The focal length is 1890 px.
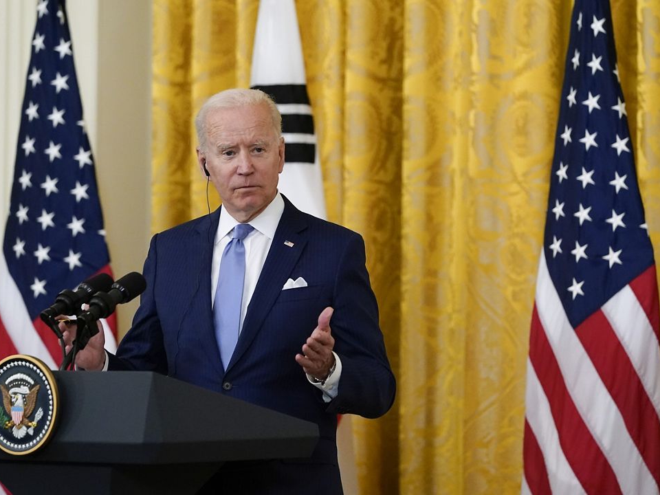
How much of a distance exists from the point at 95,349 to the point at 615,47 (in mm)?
3254

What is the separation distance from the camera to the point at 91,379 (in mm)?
3316

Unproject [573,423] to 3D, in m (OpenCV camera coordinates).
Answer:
(0.83, 0.60, 6.46)

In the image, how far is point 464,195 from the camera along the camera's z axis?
7.80 metres

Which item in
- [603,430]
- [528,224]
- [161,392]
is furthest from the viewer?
[528,224]

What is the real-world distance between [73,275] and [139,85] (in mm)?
1278

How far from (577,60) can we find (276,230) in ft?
7.58

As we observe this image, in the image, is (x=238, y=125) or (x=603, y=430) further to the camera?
(x=603, y=430)

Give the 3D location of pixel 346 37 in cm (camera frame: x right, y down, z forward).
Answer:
(7, -92, 831)

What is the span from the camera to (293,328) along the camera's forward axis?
4.69 m

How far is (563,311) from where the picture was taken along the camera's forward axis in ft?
21.8

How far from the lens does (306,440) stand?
12.4ft

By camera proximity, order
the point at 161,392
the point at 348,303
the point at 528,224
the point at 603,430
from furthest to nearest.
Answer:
1. the point at 528,224
2. the point at 603,430
3. the point at 348,303
4. the point at 161,392

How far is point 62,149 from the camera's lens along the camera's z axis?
7.79 m

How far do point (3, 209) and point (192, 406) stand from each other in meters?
4.82

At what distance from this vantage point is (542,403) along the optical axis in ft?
21.9

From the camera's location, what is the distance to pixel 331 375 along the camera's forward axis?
4.31 m

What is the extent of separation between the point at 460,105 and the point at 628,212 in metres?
1.49

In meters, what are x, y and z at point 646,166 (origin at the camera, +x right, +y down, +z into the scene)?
(1.23, -0.31, 7.37)

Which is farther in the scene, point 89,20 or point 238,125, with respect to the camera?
point 89,20

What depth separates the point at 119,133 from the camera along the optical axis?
8363 millimetres

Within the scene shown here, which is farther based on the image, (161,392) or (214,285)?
(214,285)

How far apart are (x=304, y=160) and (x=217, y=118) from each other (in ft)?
8.54
